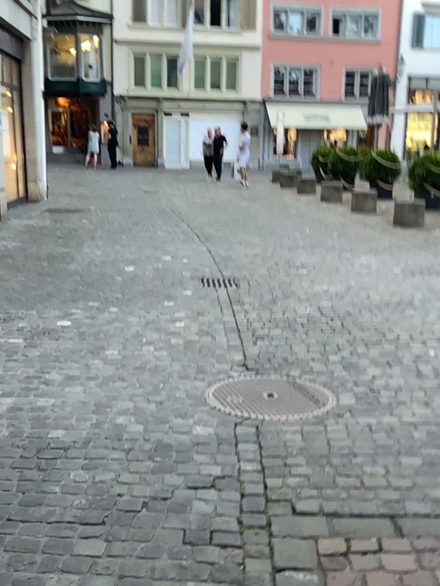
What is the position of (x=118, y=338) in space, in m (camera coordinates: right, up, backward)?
(-0.69, -0.31, -4.96)

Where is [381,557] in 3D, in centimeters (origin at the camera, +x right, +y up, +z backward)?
(53, -87, -237)

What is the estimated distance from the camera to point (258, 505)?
2730 millimetres

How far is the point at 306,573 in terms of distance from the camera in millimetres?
2279

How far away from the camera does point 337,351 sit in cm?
475

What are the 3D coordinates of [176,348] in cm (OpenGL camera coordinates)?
(-29, -37, -480)

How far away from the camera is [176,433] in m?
3.41

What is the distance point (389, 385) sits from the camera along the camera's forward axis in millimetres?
4086

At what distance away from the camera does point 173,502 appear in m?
2.74

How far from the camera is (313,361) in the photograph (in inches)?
179

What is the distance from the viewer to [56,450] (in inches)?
123

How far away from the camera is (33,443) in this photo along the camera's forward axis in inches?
126
